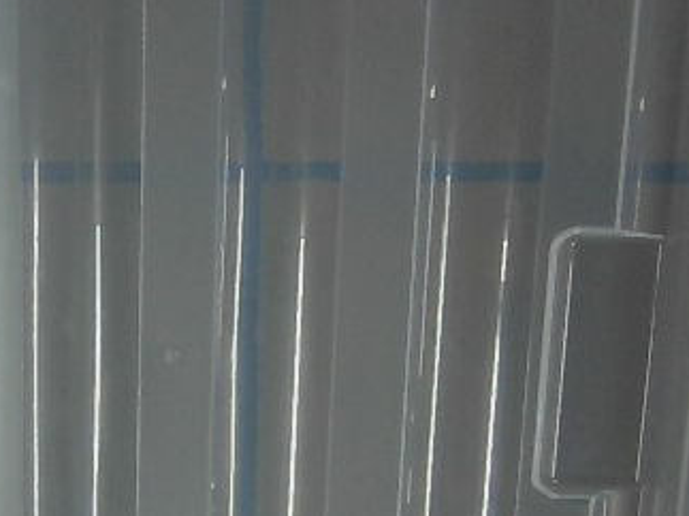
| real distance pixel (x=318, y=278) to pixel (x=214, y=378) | 7.3 cm |
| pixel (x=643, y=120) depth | 51.2 cm |
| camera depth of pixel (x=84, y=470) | 48.7 cm |
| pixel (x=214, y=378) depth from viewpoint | 49.3 cm |
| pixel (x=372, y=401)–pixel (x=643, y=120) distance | 19.0 cm |
